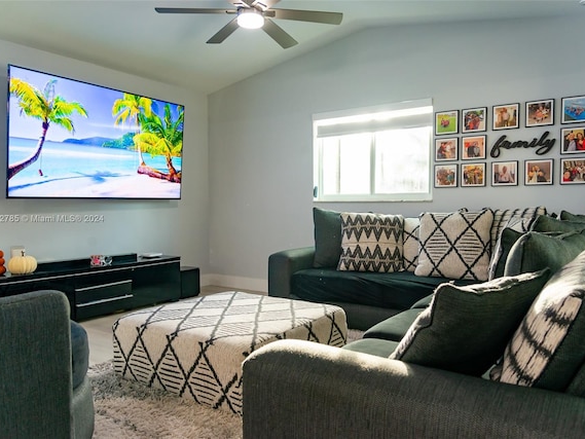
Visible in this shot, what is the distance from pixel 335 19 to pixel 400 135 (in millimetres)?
1601

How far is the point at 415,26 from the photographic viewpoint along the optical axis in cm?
409

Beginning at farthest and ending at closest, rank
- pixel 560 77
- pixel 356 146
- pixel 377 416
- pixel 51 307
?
pixel 356 146
pixel 560 77
pixel 51 307
pixel 377 416

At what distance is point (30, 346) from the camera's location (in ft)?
3.94

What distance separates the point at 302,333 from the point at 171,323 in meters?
0.69

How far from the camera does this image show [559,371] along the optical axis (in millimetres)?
834

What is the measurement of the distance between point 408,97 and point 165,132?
2.54m

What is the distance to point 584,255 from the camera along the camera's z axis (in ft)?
3.77

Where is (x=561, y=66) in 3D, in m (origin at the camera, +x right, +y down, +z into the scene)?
(2.14, -1.22, 3.44)

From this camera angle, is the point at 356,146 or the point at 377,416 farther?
the point at 356,146

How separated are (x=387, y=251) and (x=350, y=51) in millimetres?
2198

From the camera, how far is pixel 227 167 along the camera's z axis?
17.9 feet

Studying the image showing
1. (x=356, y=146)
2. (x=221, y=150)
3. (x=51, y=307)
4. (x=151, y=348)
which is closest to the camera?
(x=51, y=307)

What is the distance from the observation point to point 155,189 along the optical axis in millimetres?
4702

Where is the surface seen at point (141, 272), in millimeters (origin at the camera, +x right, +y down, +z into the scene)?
(-1465, 519, 4284)

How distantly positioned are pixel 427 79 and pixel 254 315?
285 centimetres

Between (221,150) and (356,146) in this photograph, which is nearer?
(356,146)

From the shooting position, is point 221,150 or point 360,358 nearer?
point 360,358

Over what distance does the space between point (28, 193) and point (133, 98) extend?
1366 millimetres

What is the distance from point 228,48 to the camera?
175 inches

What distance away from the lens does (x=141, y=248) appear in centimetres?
481

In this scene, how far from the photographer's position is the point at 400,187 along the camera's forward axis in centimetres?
439

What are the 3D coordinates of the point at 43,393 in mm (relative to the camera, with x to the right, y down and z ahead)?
(-694, 485, 1238)
